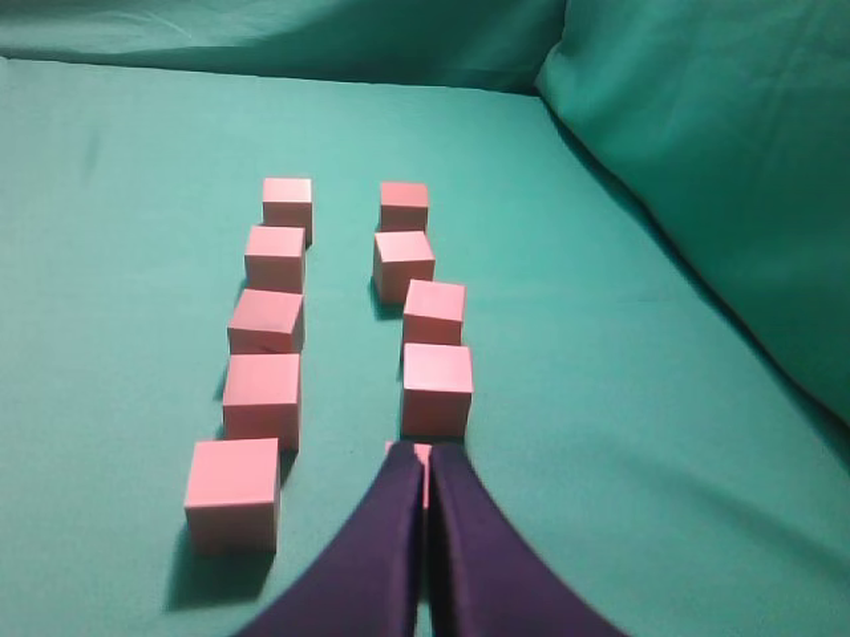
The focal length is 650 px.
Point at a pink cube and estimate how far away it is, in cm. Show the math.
Pixel: (231, 504)
Edge pixels: (230, 440), (233, 548)
Size in pixels = sqrt((233 - 230)**2 + (548 - 440)**2) = 108 px
True size ~ 3.7 cm
Distance from the camera = focal length * true size / size in pixels = 650 * 3.7 / 108 = 22.3 cm
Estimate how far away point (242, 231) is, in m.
0.405
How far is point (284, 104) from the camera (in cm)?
58.4
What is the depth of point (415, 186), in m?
0.425
